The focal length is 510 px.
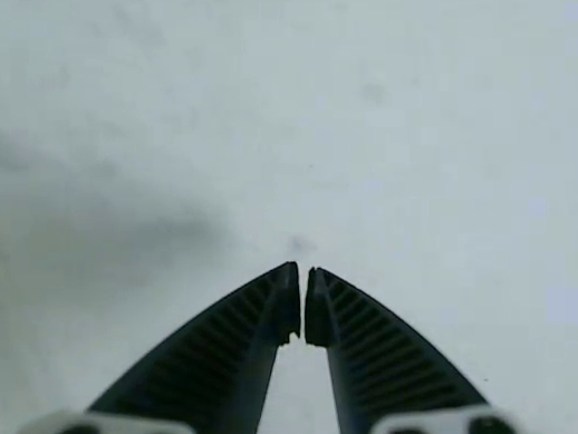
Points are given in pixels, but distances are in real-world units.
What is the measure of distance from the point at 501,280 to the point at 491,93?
3.06 inches

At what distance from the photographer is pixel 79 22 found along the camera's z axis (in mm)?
143

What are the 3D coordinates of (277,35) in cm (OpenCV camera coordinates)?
(-0.4, -5.7, 15.7)

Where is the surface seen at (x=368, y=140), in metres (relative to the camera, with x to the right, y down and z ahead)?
(0.028, -0.027, 0.176)

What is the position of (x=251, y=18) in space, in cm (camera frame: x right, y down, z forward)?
(-1.2, -6.1, 15.4)

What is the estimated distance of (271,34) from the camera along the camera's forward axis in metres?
0.16

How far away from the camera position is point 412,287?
0.20 metres

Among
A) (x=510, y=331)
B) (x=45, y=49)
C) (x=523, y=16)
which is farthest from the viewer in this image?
(x=510, y=331)

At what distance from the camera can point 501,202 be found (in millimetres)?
197

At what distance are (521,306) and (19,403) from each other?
19.3 centimetres

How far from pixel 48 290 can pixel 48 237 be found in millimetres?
18

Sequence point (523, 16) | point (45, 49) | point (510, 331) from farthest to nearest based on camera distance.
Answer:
point (510, 331) → point (523, 16) → point (45, 49)

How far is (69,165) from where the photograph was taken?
0.508 feet

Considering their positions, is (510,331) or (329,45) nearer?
(329,45)

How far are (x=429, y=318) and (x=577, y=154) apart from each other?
89 mm

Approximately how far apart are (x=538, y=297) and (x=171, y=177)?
0.16 m

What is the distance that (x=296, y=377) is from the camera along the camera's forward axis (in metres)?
0.20

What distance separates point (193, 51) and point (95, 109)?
0.111 ft

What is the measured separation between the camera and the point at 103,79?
0.15 meters

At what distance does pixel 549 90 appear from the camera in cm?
18.8

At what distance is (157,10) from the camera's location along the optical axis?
0.482 feet

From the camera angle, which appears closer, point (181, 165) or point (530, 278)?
point (181, 165)

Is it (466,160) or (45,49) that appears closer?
(45,49)
